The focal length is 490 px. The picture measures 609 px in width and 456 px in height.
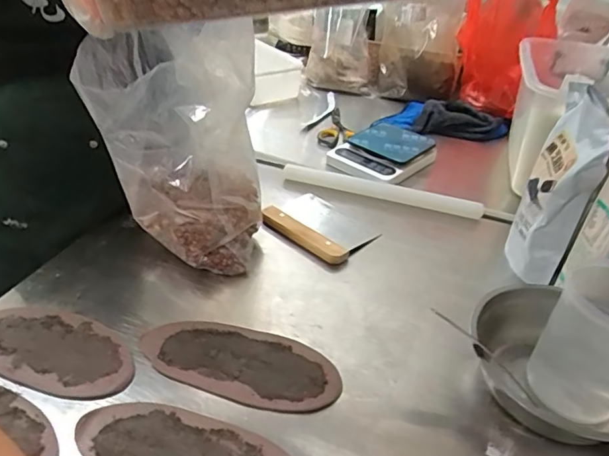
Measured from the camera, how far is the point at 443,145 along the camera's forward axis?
960 mm

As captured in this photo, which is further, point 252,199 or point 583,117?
point 252,199

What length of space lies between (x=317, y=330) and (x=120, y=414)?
8.58 inches

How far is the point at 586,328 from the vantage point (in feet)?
1.487

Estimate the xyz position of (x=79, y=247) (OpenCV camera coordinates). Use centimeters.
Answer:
(-29.6, 2.6, 65.0)

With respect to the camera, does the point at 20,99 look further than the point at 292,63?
No

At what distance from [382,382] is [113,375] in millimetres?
271

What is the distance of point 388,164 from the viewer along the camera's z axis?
82.1 cm

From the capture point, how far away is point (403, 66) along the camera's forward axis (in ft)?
3.653

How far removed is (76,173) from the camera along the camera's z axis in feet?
2.088

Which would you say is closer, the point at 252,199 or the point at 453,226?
the point at 252,199

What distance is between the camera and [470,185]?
84.1 centimetres

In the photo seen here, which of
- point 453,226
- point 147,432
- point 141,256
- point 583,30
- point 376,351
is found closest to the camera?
point 147,432

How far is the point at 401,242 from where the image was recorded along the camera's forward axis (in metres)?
0.701

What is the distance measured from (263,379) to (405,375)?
0.493 ft

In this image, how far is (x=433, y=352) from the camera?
0.534 meters

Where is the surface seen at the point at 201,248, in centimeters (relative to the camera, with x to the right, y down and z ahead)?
(-12.7, 2.5, 60.6)

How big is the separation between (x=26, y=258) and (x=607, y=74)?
0.989 metres

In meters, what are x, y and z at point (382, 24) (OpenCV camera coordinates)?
(0.187, -0.483, 1.148)

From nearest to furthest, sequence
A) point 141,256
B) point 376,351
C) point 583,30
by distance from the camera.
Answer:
point 376,351 < point 141,256 < point 583,30

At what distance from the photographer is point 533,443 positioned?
0.470 meters

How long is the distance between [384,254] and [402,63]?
612mm

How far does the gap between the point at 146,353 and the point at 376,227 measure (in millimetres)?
368
